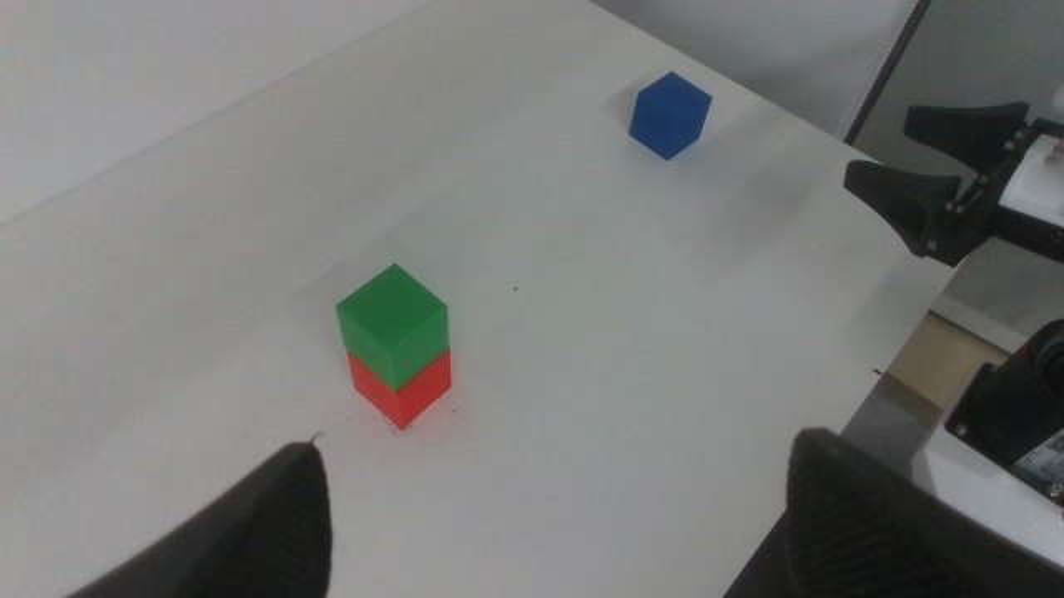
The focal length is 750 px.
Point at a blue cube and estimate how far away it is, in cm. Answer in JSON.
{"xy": [670, 113], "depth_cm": 67.3}
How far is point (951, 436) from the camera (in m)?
0.543
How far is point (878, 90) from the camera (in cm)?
83.0
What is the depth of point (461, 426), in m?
0.539
